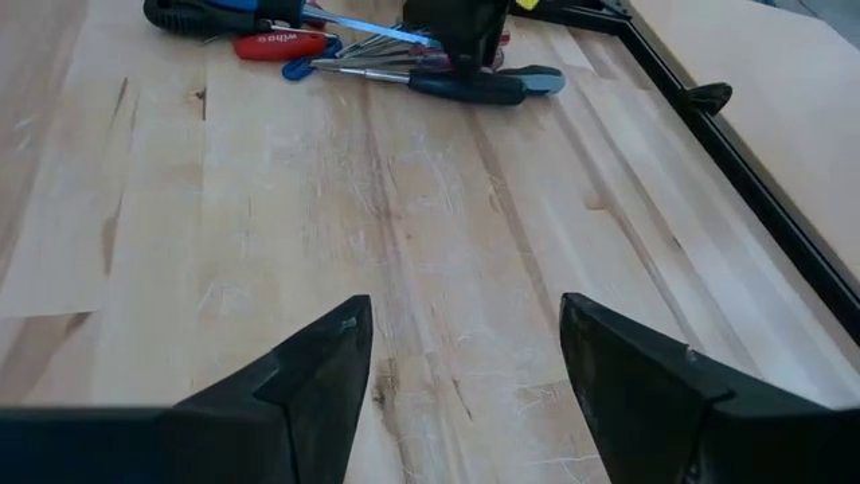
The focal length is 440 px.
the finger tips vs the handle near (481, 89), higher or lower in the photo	lower
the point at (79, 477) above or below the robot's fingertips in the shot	below
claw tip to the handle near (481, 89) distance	34cm
